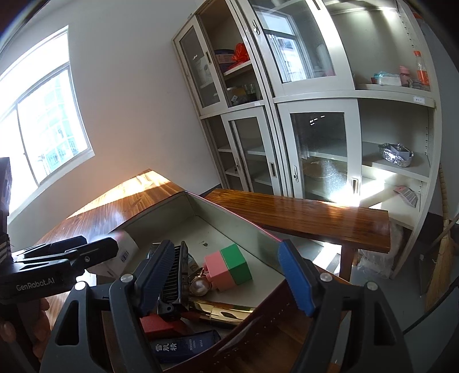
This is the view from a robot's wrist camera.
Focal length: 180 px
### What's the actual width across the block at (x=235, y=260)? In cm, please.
Somewhere near 1.8 centimetres.

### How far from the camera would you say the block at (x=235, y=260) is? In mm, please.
Maybe 168 millimetres.

